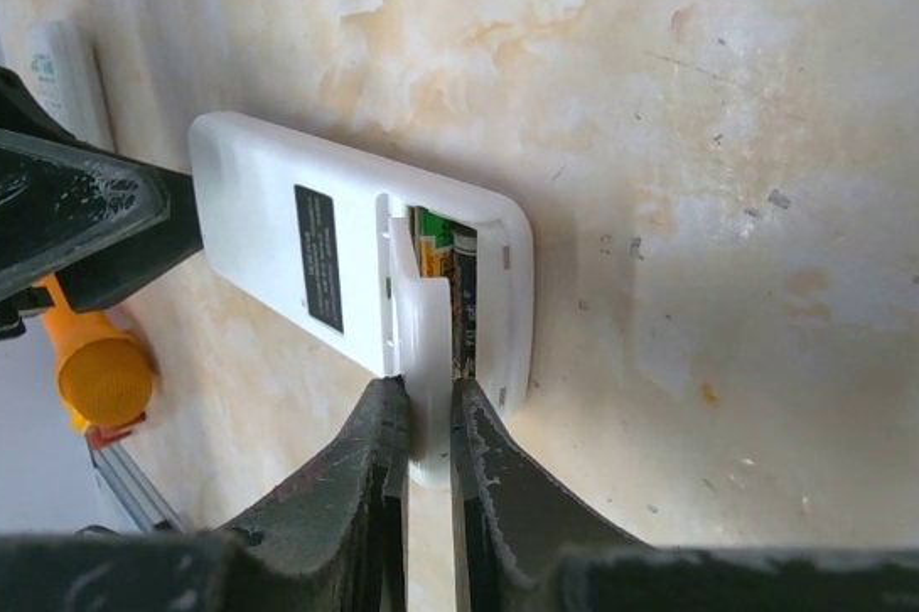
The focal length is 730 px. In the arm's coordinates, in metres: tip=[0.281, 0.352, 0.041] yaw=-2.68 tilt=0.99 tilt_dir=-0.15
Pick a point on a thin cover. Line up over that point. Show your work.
Thin cover: pixel (410, 314)
Spot straight below the gripper: (503, 366)
Offset right in the picture ≈ 0.004 m
Offset up in the picture ≈ 0.021 m
Picture right, in the arm's axes = (cos(yaw), sin(yaw)) = (cos(-2.68), sin(-2.68)) = (-0.895, -0.445)
Picture up, in the arm's axes = (-sin(yaw), cos(yaw)) = (0.445, -0.895)
Move = offset right × picture right + offset up × picture up = 0.004 × (-0.895, -0.445) + 0.021 × (0.445, -0.895) = (0.006, -0.021) m
New position = tip + move = (0.281, 0.352) + (0.006, -0.021) = (0.287, 0.331) m
Distance to move = √(0.006² + (-0.021)²) = 0.022 m
Lined up before the move (within 0.02 m)? 0.022 ≥ 0.02, so no
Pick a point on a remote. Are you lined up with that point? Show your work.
Remote: pixel (275, 230)
Spot straight below the gripper: (503, 366)
Offset right in the picture ≈ -0.077 m
Offset up in the picture ≈ 0.016 m
Picture right, in the arm's axes = (cos(yaw), sin(yaw)) = (cos(-2.68), sin(-2.68)) = (-0.895, -0.445)
Picture up, in the arm's axes = (-sin(yaw), cos(yaw)) = (0.445, -0.895)
Move = offset right × picture right + offset up × picture up = -0.077 × (-0.895, -0.445) + 0.016 × (0.445, -0.895) = (0.076, 0.020) m
New position = tip + move = (0.281, 0.352) + (0.076, 0.020) = (0.357, 0.372) m
Distance to move = √(0.076² + 0.020²) = 0.079 m
Lined up (within 0.02 m)? 0.079 ≥ 0.02, so no
